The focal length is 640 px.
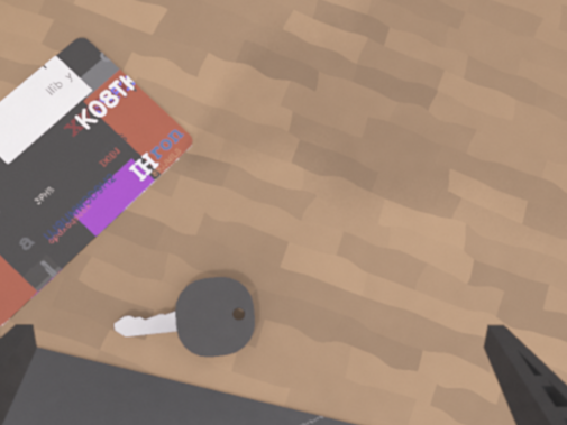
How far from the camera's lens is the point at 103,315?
0.659ft

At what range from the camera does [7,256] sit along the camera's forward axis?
0.20 m

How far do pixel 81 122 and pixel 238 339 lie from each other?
0.09 meters

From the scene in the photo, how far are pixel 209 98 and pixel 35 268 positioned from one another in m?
0.08

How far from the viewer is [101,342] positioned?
19.9 centimetres

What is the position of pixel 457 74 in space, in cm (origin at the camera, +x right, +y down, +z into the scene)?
(6.4, -5.1, 23.4)

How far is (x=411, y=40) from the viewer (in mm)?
235

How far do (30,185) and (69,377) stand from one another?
6.2cm

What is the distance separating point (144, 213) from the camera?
0.686 ft

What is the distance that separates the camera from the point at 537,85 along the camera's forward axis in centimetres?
23.7

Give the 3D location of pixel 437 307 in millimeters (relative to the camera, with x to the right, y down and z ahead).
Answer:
(52, 32, 215)

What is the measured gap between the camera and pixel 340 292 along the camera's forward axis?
0.694 feet

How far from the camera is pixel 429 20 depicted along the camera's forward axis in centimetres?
23.7
